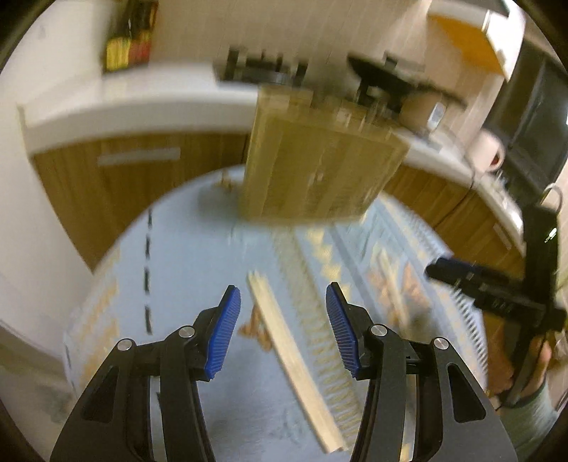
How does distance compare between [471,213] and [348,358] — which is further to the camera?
[471,213]

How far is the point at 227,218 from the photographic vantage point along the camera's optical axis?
0.854 ft

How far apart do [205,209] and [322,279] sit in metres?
0.163

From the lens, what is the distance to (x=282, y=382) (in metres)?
0.160

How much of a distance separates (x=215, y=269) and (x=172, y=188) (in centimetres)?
20.5

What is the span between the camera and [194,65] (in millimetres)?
443

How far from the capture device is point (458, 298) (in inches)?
11.09

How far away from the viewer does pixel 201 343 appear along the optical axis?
7.3cm

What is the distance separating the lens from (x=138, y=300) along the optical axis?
0.552 ft

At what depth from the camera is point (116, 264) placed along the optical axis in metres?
0.180

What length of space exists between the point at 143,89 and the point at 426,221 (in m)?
0.997

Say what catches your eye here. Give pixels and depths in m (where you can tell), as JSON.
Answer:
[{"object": "white mug", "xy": [489, 149]}, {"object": "patterned blue tablecloth", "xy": [185, 269], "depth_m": 0.203}, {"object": "slatted bamboo utensil holder", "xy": [319, 160], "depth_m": 0.203}, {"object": "pale wooden chopstick", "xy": [294, 359], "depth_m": 0.176}]

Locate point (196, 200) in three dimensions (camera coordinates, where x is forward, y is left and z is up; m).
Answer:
(0.266, 0.113, 0.046)

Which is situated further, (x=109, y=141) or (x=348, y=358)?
(x=109, y=141)

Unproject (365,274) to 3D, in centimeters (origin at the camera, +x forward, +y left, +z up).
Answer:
(26.0, -10.4, -4.9)

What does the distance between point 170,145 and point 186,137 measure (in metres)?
0.028

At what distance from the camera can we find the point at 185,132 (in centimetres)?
26.1

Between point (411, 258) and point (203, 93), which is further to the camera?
point (411, 258)
